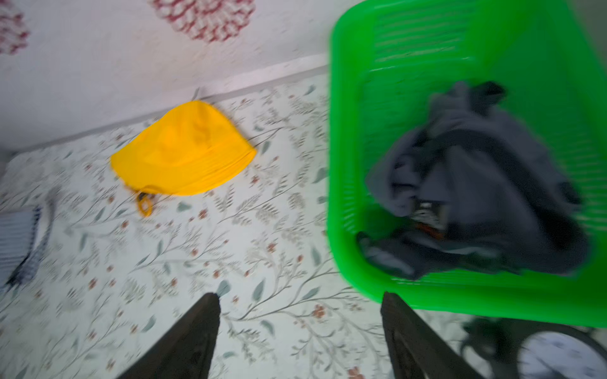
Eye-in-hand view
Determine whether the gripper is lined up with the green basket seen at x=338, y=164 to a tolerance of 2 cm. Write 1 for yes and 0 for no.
0
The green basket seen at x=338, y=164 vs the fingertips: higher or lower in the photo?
higher
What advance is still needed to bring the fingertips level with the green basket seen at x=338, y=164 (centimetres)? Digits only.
16.5
